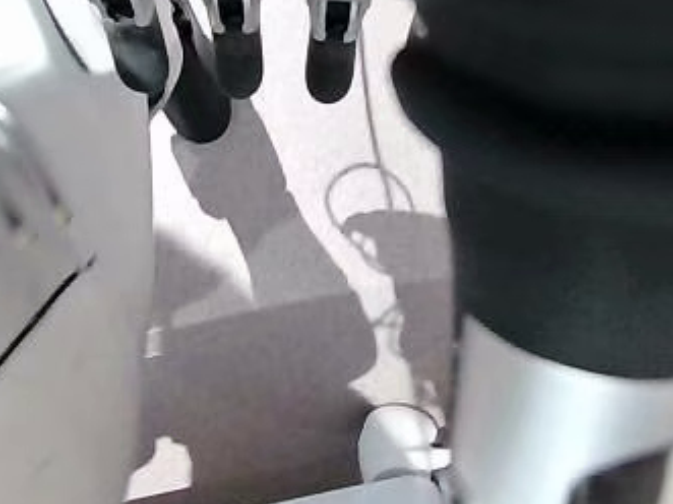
the surface at (281, 196) z-depth: 69 cm
point-to-point distance the surface at (194, 311)–the surface at (326, 370): 18 cm
d(the surface at (281, 196), the surface at (308, 183)): 3 cm
measured depth of the surface at (326, 370): 75 cm
the surface at (194, 311) depth (from camera): 71 cm
camera-to-surface at (308, 183) distance: 70 cm
